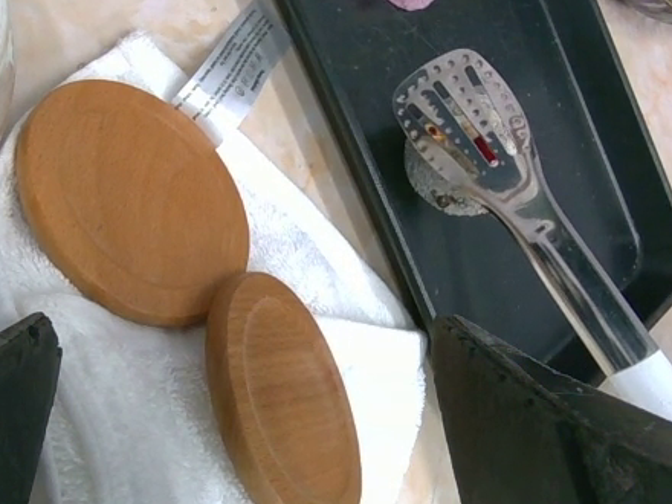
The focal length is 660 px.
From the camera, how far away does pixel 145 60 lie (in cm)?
24.2

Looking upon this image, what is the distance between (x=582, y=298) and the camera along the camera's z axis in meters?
0.27

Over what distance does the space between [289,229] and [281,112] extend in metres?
0.06

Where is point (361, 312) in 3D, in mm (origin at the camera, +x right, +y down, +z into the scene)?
(10, 26, 287)

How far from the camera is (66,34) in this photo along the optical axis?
0.23m

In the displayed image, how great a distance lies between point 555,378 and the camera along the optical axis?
112mm

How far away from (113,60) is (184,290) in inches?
3.61

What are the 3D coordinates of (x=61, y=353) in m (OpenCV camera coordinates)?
(-0.064, 0.024, 0.147)

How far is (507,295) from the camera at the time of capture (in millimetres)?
363

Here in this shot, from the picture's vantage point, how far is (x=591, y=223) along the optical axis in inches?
16.81

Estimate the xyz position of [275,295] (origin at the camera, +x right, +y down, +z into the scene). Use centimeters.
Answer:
(-2.2, 1.5, 23.3)

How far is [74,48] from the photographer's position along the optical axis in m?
0.23

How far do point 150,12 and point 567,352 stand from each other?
27.9 cm

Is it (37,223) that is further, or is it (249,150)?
(249,150)

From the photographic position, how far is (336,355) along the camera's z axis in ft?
0.88

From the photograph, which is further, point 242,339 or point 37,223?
point 242,339

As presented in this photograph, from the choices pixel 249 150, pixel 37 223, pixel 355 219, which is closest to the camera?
pixel 37 223

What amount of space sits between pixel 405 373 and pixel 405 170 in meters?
0.10

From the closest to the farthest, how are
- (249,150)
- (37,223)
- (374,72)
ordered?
1. (37,223)
2. (249,150)
3. (374,72)

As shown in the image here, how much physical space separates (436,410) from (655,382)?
3.61 inches

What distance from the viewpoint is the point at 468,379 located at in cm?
13.0

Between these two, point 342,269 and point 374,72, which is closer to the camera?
point 342,269

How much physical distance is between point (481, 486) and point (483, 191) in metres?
0.17
